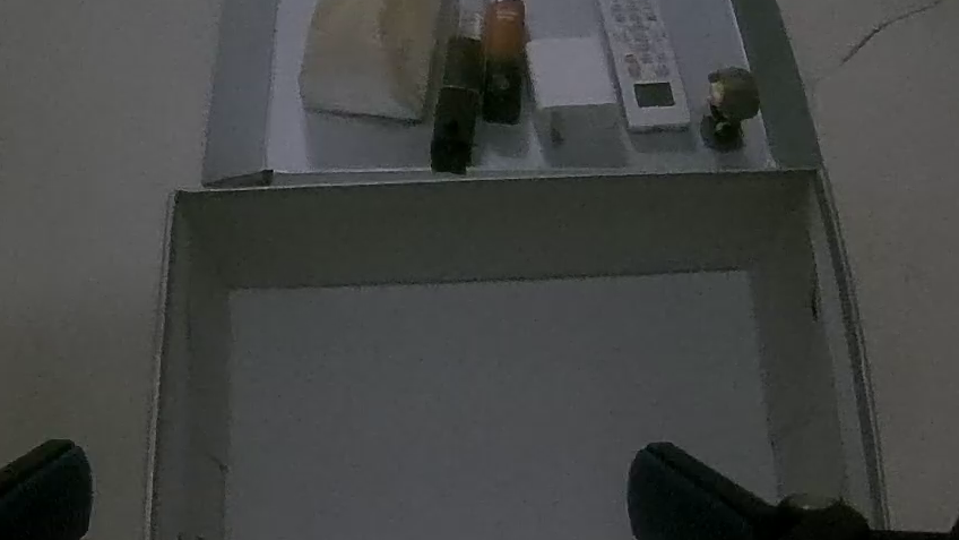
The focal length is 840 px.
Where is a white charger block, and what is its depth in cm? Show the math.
Pixel: (572, 82)
Edge pixels: (566, 37), (582, 147)
Size in the image = sqrt((582 - 566)^2 + (147 - 37)^2) = 111 px
Real size ≈ 7.9 cm
Distance from the camera = focal length * real size / size in the image = 840 * 7.9 / 111 = 59.8 cm
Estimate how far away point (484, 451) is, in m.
0.50
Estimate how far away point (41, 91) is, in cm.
63.3
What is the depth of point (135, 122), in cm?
61.2
